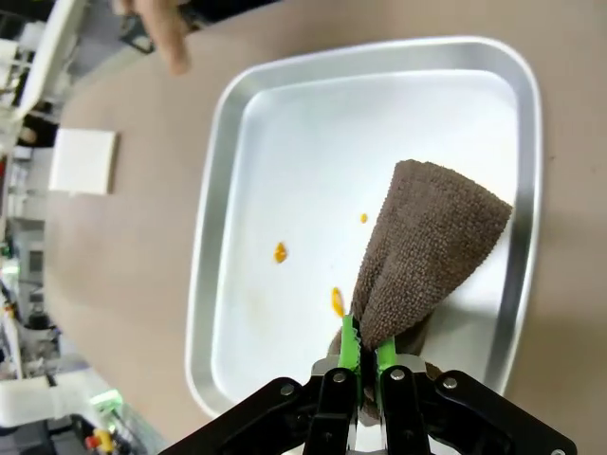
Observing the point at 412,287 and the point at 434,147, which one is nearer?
the point at 412,287

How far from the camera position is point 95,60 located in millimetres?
2416

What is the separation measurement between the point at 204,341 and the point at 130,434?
25.33 inches

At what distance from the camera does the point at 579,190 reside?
174 mm

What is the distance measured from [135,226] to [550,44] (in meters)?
0.525

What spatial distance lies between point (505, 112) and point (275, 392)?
23.2cm

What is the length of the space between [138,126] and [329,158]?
0.347m

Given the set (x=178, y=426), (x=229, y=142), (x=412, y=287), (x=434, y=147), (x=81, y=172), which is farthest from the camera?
(x=81, y=172)

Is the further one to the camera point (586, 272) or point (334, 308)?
point (334, 308)

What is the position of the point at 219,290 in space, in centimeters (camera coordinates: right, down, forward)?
(-8.2, 5.5, 35.2)

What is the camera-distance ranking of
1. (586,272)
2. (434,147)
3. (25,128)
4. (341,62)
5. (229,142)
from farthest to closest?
1. (25,128)
2. (229,142)
3. (341,62)
4. (434,147)
5. (586,272)

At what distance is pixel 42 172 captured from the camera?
3060 millimetres

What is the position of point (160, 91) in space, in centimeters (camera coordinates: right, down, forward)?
(-20.1, -21.4, 44.9)

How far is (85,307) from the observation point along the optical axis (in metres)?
0.579

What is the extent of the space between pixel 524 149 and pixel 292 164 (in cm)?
19.4

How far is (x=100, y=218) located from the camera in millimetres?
542

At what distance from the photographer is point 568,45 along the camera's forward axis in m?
0.168

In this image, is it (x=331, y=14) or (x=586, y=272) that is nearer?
(x=586, y=272)

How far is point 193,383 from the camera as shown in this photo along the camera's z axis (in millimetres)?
337

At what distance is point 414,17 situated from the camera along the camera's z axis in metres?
0.243

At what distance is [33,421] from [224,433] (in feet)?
2.812

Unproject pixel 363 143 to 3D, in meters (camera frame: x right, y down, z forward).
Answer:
(0.053, -0.076, 0.268)

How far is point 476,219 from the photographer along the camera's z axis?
0.101 m
